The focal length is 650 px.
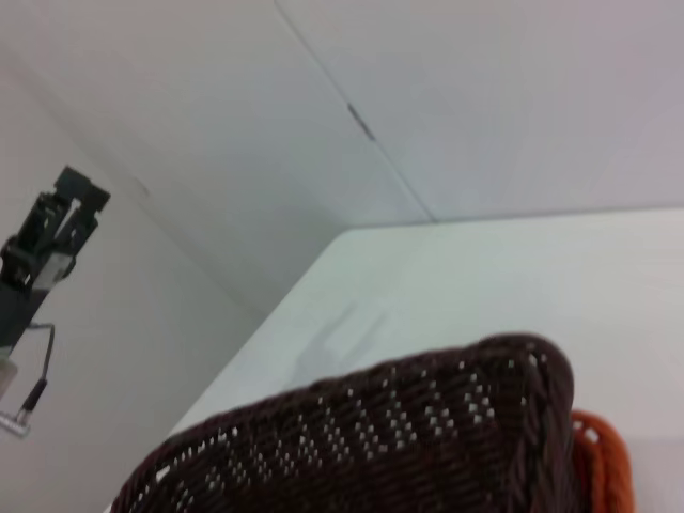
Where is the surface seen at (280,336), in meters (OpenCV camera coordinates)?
(-0.079, 0.090, 0.747)

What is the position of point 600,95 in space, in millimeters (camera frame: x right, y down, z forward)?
(176, -114, 457)

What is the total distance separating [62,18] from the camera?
2.868 ft

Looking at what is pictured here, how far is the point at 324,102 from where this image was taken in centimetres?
65.9

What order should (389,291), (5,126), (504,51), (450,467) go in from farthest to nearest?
1. (5,126)
2. (389,291)
3. (504,51)
4. (450,467)

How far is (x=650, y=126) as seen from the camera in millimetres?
451

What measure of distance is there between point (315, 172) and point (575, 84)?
1.226ft

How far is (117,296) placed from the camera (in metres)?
1.280

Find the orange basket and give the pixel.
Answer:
(604,466)

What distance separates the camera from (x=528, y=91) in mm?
492

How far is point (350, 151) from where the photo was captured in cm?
69.9

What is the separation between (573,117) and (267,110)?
0.366 metres

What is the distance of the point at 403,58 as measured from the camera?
1.787 feet

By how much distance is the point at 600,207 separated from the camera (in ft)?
1.764

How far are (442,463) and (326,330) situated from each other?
1.116 feet

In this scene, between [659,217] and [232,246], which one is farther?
[232,246]

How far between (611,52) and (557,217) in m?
0.181
